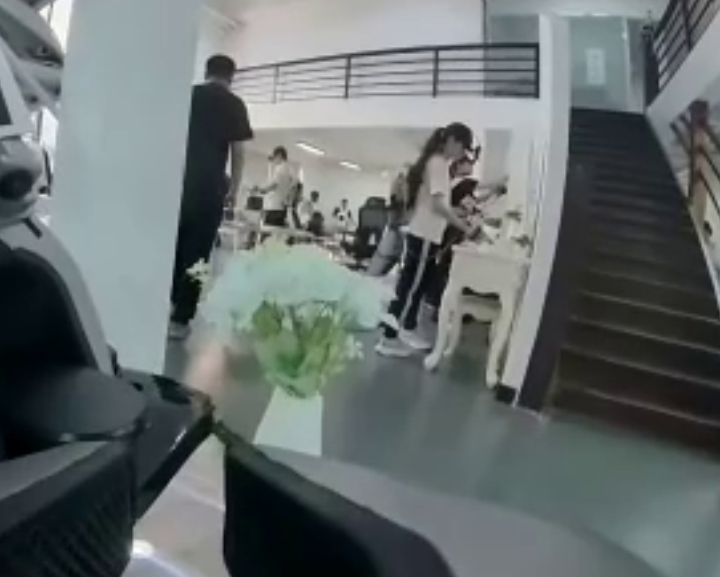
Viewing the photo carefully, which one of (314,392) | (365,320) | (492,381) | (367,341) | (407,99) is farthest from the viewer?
(407,99)

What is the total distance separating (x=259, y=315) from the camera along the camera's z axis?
12.97 inches

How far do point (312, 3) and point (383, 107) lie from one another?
2593mm

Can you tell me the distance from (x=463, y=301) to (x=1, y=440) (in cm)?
301.3

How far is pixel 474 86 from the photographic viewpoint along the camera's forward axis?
20.504ft

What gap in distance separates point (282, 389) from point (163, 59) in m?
0.800

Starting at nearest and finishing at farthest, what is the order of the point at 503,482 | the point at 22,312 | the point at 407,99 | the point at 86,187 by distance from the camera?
the point at 22,312 → the point at 86,187 → the point at 503,482 → the point at 407,99

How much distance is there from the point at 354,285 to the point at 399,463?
1527 mm

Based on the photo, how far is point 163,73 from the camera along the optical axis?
0.759 metres

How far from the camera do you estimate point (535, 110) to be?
577.3cm

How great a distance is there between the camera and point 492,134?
6023 millimetres

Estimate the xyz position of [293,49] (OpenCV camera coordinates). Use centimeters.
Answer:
(-95.8, -449.1, 690.3)

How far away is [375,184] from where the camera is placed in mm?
7407

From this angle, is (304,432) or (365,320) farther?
(304,432)

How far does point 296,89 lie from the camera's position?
6926 millimetres

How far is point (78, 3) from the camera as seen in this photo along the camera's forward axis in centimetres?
63.2

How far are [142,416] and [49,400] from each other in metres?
0.040

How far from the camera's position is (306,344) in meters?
0.359

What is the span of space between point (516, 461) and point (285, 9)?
810.4 cm

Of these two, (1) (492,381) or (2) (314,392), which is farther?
(1) (492,381)

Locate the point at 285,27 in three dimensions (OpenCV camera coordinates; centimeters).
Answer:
(-107.7, -500.0, 688.7)

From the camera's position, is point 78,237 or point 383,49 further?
point 383,49

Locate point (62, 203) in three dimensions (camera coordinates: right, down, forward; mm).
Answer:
(-640, -187, 702)
